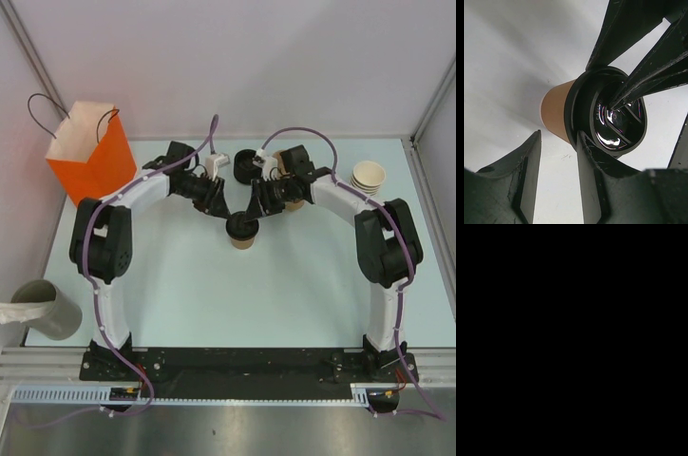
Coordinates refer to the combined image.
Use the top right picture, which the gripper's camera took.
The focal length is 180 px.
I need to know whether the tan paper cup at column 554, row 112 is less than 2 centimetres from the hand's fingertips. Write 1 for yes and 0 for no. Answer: 0
